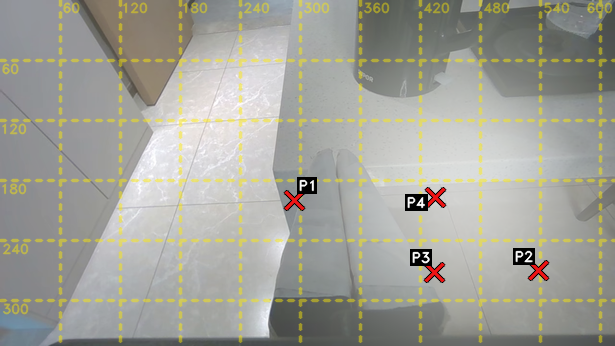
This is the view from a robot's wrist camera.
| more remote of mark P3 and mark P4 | mark P4 |
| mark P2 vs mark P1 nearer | mark P1 |
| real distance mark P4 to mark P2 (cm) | 45 |
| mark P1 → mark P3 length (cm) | 96 |
